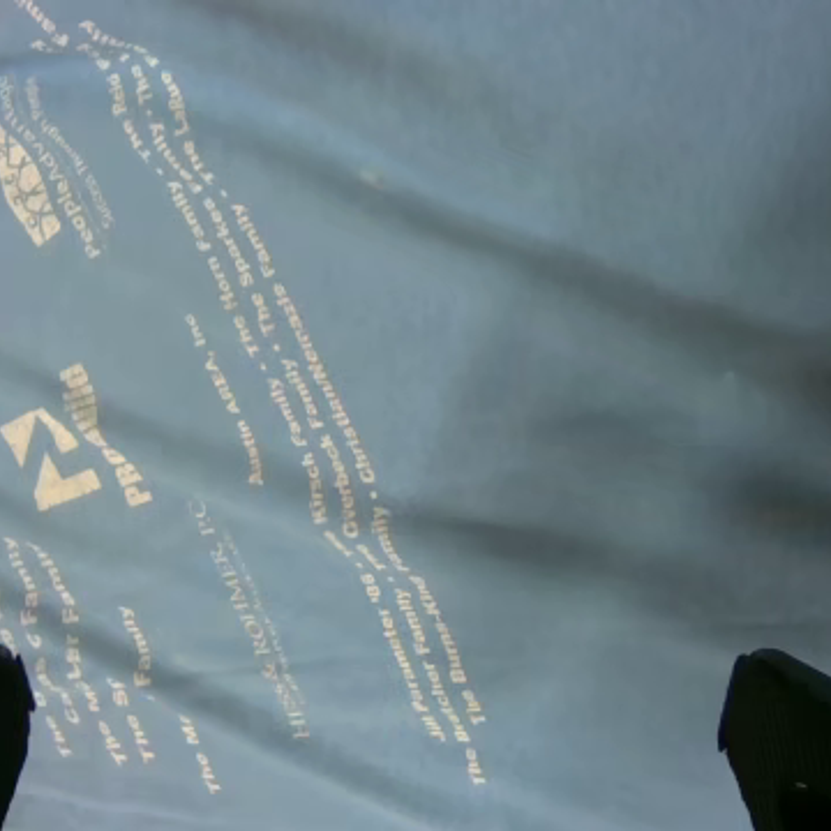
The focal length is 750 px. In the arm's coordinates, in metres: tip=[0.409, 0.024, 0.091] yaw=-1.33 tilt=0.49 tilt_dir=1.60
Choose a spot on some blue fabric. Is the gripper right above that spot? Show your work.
Blue fabric: pixel (499, 391)
Spot straight below the gripper: (572, 440)
Offset right in the picture: about -0.019 m
Offset up in the picture: about 0.010 m
Picture right, in the arm's axes = (cos(yaw), sin(yaw)) = (cos(-1.33), sin(-1.33)) = (0.238, -0.971)
Picture up, in the arm's axes = (-sin(yaw), cos(yaw)) = (0.971, 0.238)
Move = offset right * picture right + offset up * picture up = -0.019 * (0.238, -0.971) + 0.010 * (0.971, 0.238) = (0.005, 0.021) m
New position = tip + move = (0.409, 0.024) + (0.005, 0.021) = (0.414, 0.045) m
Length of the move = sqrt(0.005^2 + 0.021^2) = 0.022 m
Lined up (within 0.02 m)? 0.022 >= 0.02, so no
